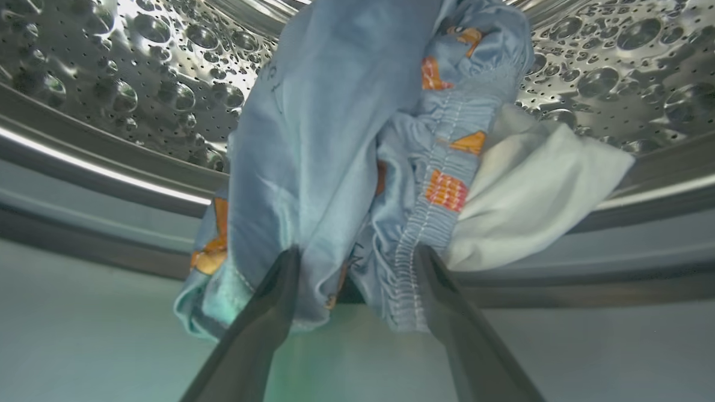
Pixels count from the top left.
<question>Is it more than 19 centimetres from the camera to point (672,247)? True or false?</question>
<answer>false</answer>
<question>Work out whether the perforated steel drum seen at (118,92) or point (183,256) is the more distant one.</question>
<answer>the perforated steel drum seen at (118,92)</answer>
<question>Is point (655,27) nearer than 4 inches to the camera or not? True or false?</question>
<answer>false</answer>
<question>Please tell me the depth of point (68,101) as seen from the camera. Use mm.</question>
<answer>196 millimetres</answer>
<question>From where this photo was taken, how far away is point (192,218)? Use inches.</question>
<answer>4.7 inches</answer>
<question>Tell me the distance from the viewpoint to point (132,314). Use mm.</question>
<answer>95 millimetres</answer>
